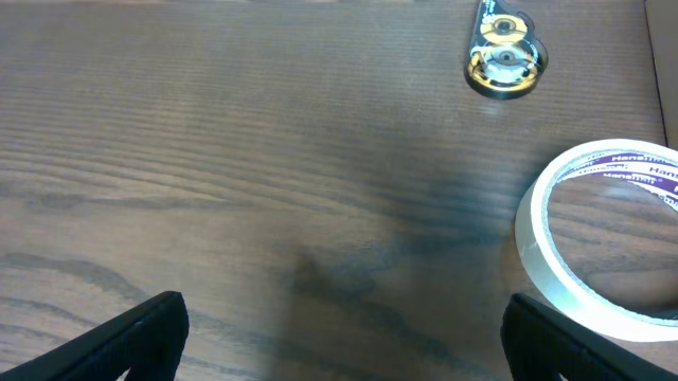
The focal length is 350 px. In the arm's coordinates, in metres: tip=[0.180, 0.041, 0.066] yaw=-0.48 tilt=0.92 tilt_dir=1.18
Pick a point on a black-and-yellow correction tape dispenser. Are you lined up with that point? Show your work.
Black-and-yellow correction tape dispenser: at (506, 52)
Spot straight below the gripper: (360, 333)
Error right in the picture ~ 0.096 m
Error up in the picture ~ 0.160 m
Picture right, in the arm's axes = (cos(yaw), sin(yaw)) = (cos(-0.48), sin(-0.48)) = (0.887, -0.462)
Picture up, in the arm's axes = (-sin(yaw), cos(yaw)) = (0.462, 0.887)
Move = error right * picture right + error up * picture up = 0.096 * (0.887, -0.462) + 0.160 * (0.462, 0.887) = (0.159, 0.098) m
Goal = tip + move = (0.180, 0.041) + (0.159, 0.098) = (0.339, 0.139) m
Distance to move = sqrt(0.159**2 + 0.098**2) = 0.187 m
Lined up (within 0.02 m)? 0.187 >= 0.02, so no
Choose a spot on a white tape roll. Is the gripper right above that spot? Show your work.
White tape roll: at (639, 162)
Spot straight below the gripper: (360, 333)
Error right in the picture ~ 0.140 m
Error up in the picture ~ 0.075 m
Picture right, in the arm's axes = (cos(yaw), sin(yaw)) = (cos(-0.48), sin(-0.48)) = (0.887, -0.462)
Picture up, in the arm's axes = (-sin(yaw), cos(yaw)) = (0.462, 0.887)
Move = error right * picture right + error up * picture up = 0.140 * (0.887, -0.462) + 0.075 * (0.462, 0.887) = (0.159, 0.002) m
Goal = tip + move = (0.180, 0.041) + (0.159, 0.002) = (0.339, 0.043) m
Distance to move = sqrt(0.159**2 + 0.002**2) = 0.159 m
Lined up (within 0.02 m)? 0.159 >= 0.02, so no
